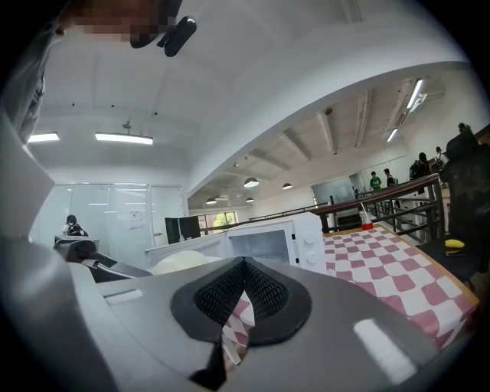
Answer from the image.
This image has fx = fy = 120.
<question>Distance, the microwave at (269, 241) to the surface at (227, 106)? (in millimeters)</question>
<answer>about 2657 millimeters</answer>
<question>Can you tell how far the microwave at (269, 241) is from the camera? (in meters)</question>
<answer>about 0.731 meters</answer>
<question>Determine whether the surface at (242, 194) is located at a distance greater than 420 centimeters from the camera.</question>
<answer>yep</answer>
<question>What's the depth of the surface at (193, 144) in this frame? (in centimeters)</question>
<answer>about 315.1 centimeters</answer>
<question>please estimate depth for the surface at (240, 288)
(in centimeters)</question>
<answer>about 9.3 centimeters</answer>
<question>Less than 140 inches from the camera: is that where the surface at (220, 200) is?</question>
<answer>nope</answer>
